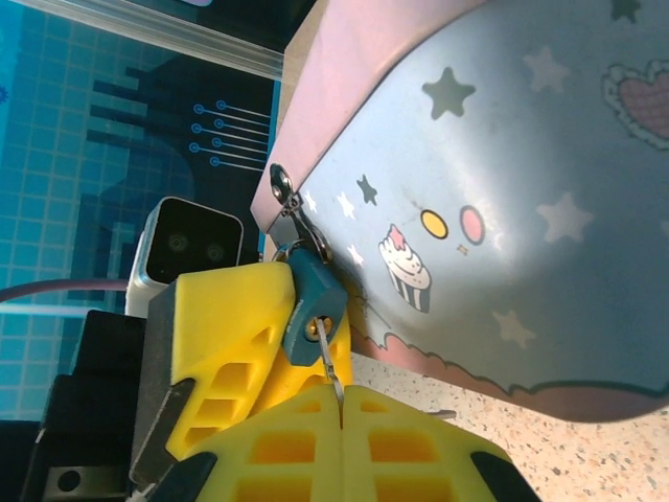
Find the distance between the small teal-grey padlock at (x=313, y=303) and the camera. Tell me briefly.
Somewhere near 10.4 cm.
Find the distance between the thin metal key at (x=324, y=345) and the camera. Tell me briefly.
Somewhere near 10.7 cm.
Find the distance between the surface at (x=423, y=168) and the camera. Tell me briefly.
Somewhere near 6.7 cm.
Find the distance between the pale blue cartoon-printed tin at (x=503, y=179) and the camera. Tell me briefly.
Somewhere near 5.7 cm.
